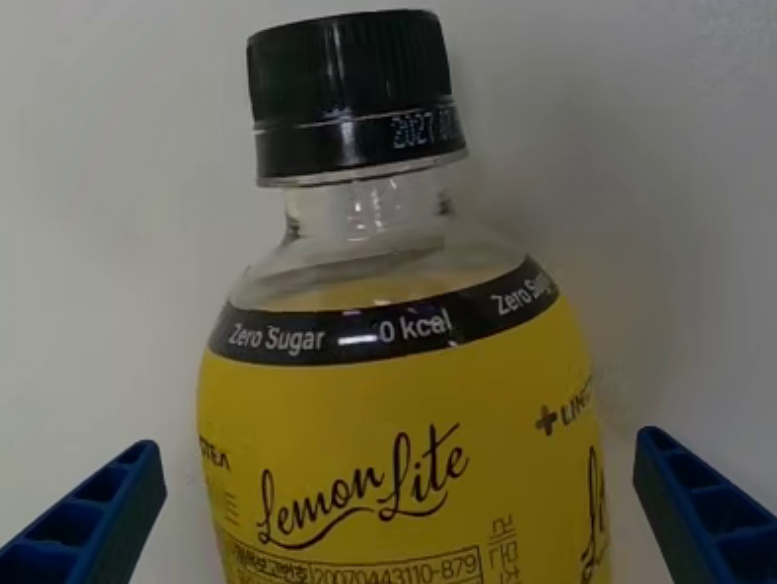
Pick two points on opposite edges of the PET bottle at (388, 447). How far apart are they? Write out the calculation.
Actual span ≈ 5.6 cm
Opposite edges: (204, 465), (597, 428)
Span in pixels = √((597 - 204)² + (465 - 428)²) = 395 px
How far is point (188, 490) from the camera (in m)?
0.190
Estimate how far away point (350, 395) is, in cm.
9.6
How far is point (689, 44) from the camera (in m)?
0.124
